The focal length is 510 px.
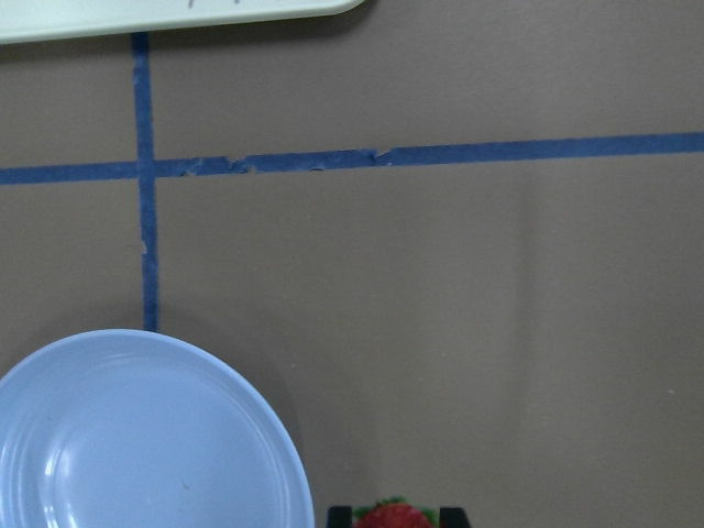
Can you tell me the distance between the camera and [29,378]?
0.894 ft

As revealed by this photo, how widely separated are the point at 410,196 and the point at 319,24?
103 mm

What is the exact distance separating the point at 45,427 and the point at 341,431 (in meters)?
0.17

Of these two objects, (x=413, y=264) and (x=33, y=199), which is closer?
(x=413, y=264)

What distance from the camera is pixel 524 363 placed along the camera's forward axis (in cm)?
26.2

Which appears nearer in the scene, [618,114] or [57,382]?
[618,114]

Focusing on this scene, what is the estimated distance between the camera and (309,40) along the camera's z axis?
27.1 centimetres

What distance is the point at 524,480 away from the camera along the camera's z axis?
0.26m

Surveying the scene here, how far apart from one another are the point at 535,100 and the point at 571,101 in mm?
18

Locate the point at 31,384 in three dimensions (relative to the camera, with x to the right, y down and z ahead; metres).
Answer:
(-0.174, 0.066, 0.274)

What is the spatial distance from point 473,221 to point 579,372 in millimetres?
94

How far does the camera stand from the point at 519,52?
259 millimetres

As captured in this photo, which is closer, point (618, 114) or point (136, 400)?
point (618, 114)

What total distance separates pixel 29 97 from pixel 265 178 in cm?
14.9

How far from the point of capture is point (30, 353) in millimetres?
295

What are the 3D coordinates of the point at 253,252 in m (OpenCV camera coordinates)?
(-0.054, -0.005, 0.277)

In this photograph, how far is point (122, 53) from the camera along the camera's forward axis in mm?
284

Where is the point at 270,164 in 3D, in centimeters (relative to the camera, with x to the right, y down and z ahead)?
(-4.5, -5.3, 27.4)

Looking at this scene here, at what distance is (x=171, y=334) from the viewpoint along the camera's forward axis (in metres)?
0.28

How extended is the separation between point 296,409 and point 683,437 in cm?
19.8

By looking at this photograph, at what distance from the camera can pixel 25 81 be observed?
0.957 ft
